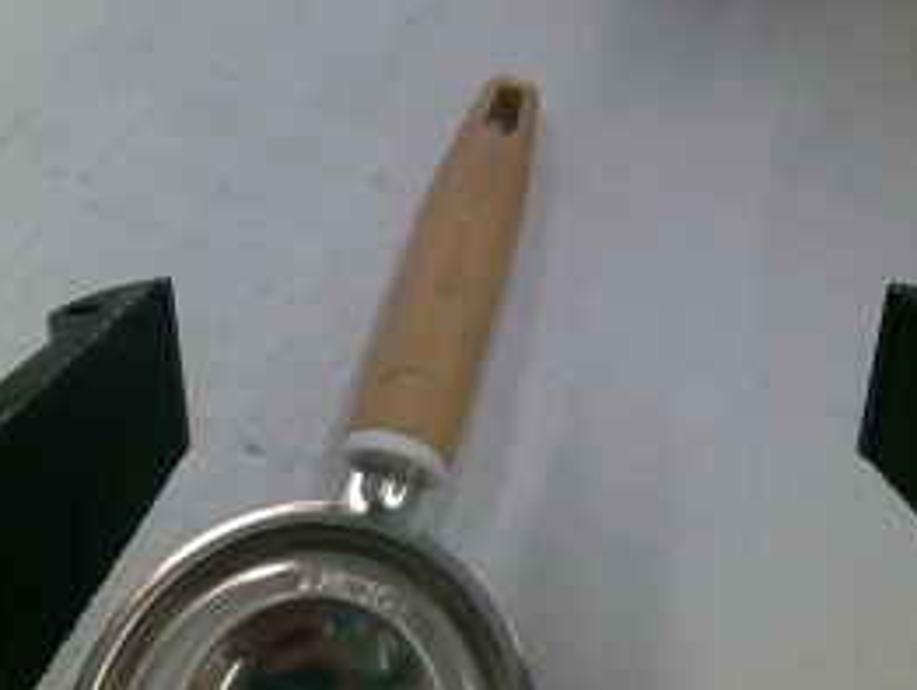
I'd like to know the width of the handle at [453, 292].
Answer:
2.4 cm
